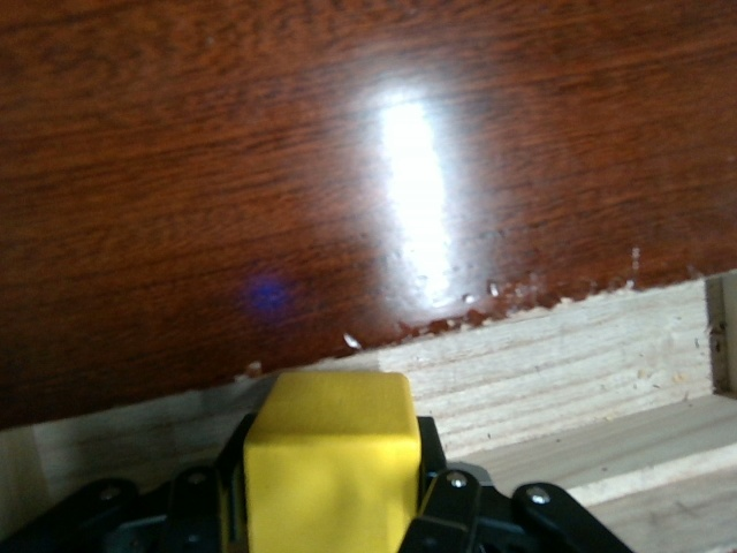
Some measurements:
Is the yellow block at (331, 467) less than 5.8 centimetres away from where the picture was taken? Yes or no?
No.
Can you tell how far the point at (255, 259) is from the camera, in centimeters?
Roughly 9.2 centimetres from the viewpoint.
